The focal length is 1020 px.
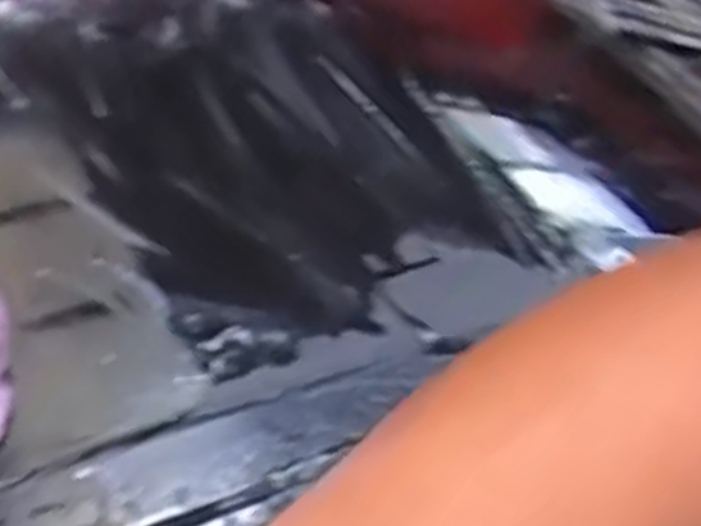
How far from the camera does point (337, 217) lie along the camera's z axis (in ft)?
2.819

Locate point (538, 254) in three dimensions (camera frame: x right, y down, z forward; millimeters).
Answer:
(153, -7, 852)

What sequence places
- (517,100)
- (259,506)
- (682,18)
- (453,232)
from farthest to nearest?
1. (682,18)
2. (517,100)
3. (453,232)
4. (259,506)

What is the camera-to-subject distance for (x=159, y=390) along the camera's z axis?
2.267 ft

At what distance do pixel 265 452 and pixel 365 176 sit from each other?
11.78 inches

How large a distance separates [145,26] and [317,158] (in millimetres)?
248

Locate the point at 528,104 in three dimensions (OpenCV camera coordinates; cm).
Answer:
(23.2, -20.8, 136.1)

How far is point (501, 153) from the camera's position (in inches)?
59.43

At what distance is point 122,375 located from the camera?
70.1 centimetres

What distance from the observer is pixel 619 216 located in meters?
1.420

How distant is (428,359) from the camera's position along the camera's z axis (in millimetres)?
747

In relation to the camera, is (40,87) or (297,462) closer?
(297,462)

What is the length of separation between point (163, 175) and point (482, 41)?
63.5 cm

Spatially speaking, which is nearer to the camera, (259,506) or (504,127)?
(259,506)

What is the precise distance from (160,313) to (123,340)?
3.5cm

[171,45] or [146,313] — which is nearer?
[146,313]

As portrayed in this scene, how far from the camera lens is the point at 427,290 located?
793 mm

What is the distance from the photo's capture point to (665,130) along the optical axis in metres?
1.197

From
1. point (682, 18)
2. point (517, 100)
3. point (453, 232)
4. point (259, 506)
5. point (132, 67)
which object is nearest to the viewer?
point (259, 506)

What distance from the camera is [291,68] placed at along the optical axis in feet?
3.153

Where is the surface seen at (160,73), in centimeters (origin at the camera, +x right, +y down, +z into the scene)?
(-17.5, -17.5, 93.0)

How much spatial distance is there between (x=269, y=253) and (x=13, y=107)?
0.264 m

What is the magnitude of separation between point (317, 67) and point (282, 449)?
430 mm
